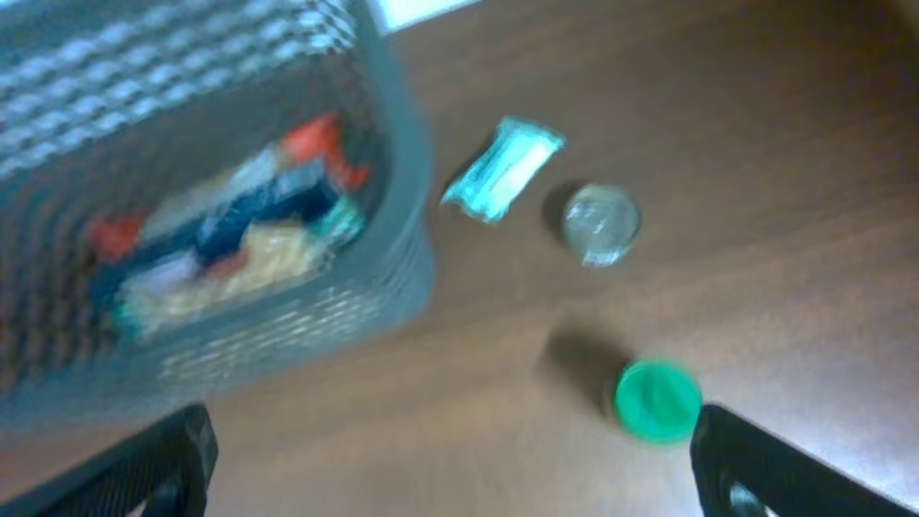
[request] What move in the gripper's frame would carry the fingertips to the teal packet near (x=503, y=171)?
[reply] right: 4.8 cm; down: 5.2 cm; forward: 41.7 cm
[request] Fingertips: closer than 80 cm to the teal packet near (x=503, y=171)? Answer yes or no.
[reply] yes
